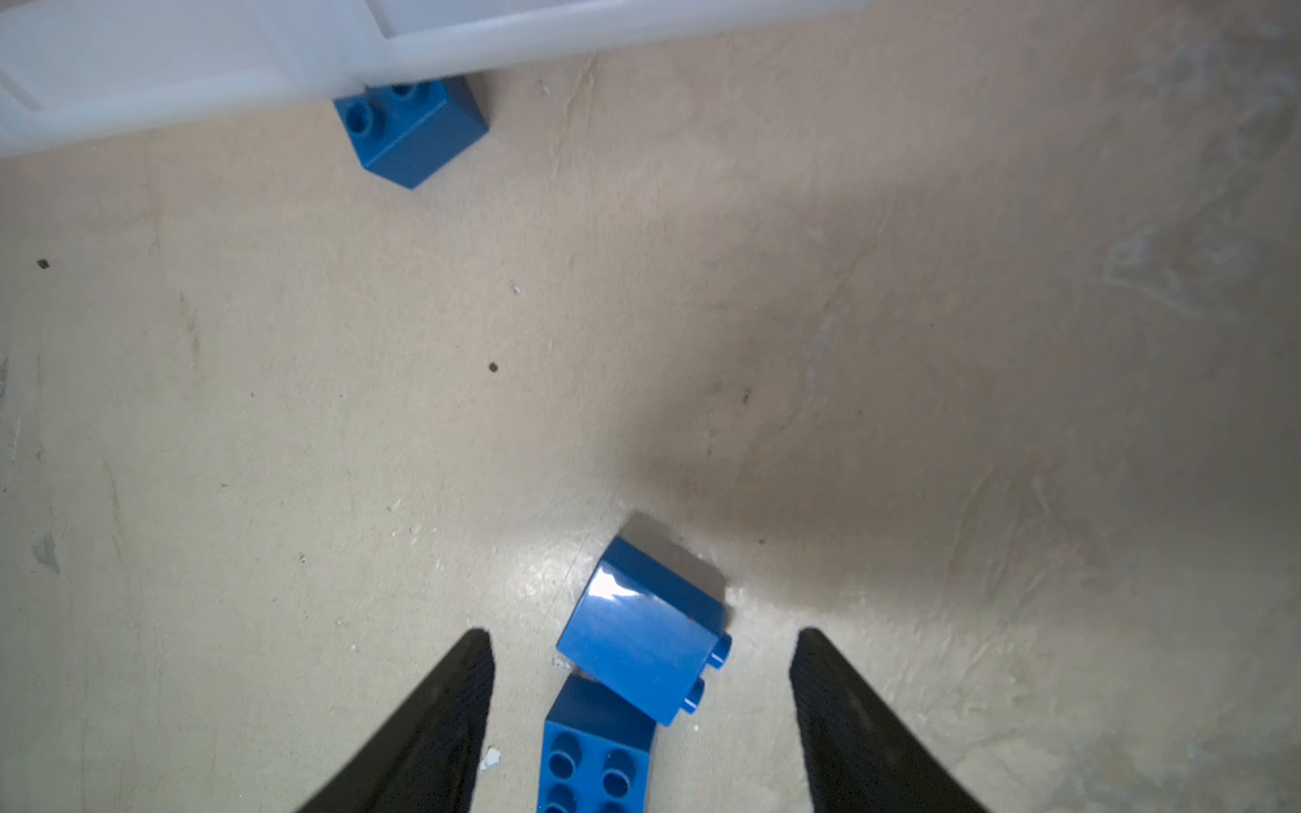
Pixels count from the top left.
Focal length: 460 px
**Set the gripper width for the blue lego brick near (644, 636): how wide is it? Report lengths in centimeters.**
I'd put it at 3.8 centimeters.

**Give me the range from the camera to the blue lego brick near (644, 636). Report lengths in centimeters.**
Approximately 12.8 centimeters.

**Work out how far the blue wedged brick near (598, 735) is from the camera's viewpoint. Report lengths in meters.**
About 0.131 meters from the camera.

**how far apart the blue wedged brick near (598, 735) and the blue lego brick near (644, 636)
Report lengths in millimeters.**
Looks like 31 millimeters.

